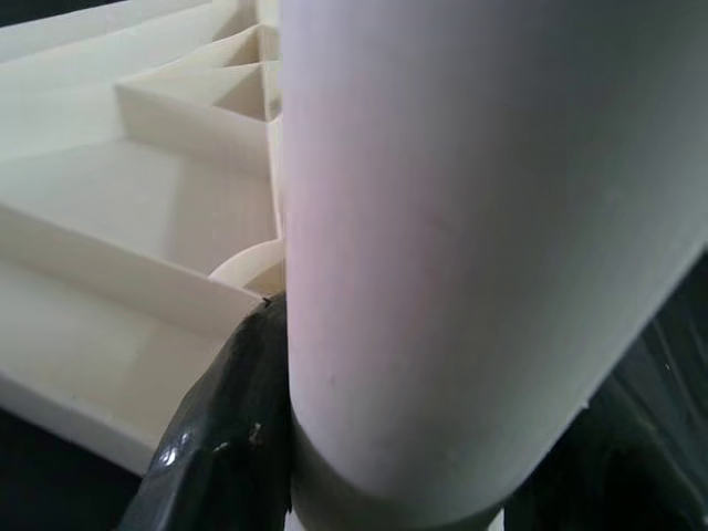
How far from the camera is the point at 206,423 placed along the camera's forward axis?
58 mm

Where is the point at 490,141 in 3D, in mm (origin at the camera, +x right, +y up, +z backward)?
(13, 12, -43)

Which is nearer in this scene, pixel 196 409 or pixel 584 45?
pixel 584 45

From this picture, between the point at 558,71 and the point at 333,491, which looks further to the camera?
the point at 333,491

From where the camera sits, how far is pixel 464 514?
60mm

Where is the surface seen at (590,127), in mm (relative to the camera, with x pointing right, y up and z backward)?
(22, 12, -42)

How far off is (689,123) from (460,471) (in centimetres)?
4.5

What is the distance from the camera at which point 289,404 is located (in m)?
0.063

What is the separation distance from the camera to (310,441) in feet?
0.199

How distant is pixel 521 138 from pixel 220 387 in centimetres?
4.9

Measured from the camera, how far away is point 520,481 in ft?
0.202

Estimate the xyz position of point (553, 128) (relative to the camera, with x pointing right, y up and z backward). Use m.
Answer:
(0.019, 0.012, -0.042)

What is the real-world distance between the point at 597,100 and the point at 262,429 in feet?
0.174

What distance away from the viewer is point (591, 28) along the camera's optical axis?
3.7 centimetres

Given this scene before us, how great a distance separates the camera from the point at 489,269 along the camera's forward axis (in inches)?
1.97

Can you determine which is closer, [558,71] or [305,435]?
[558,71]

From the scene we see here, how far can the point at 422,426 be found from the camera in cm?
5.2

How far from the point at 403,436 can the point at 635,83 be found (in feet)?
0.144

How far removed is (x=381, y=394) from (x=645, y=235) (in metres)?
0.034

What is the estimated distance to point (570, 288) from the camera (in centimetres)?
5.2

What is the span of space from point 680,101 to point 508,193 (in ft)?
0.055
